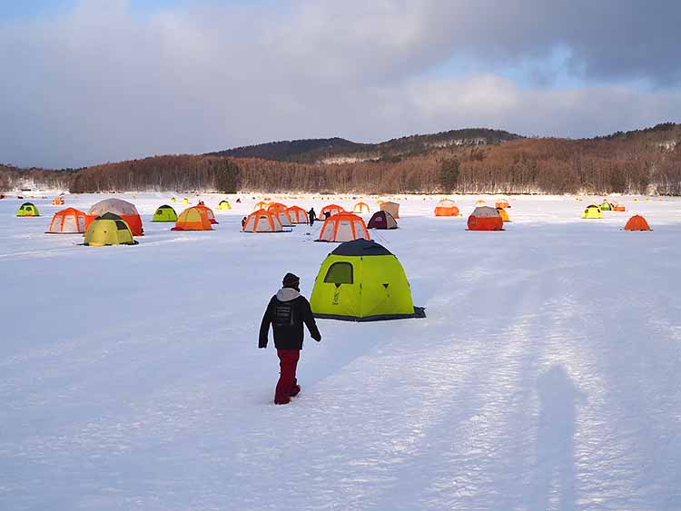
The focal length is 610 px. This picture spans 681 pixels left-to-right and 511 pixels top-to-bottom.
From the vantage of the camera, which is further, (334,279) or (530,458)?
(334,279)

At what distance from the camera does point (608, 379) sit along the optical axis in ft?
23.5

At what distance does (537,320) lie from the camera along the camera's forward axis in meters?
10.7

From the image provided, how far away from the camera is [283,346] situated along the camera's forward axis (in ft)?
21.2

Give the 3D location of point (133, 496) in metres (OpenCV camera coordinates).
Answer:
(-1.50, 1.74, 4.40)

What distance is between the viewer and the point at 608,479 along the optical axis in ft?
15.1

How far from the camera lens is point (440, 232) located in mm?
33125

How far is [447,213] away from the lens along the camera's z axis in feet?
174

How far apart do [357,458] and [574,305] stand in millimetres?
8446

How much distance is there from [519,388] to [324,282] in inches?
186

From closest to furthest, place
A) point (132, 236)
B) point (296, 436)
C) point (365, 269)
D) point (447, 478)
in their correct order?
point (447, 478), point (296, 436), point (365, 269), point (132, 236)

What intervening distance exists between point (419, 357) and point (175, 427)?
144 inches

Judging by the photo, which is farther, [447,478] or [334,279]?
[334,279]

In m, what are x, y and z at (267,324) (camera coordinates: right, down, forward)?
(-0.79, 0.75, 6.58)

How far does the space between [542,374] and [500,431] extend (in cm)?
206

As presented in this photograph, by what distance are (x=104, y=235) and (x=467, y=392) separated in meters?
21.8

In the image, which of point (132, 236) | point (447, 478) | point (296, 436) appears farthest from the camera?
point (132, 236)

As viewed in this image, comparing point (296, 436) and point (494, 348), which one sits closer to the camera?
point (296, 436)

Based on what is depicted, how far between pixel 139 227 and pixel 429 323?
22781mm

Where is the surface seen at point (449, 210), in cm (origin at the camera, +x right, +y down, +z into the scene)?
(958, -398, 5325)

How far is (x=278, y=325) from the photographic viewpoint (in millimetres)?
6457

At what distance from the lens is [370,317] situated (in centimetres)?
1050

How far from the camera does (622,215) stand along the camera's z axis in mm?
53344
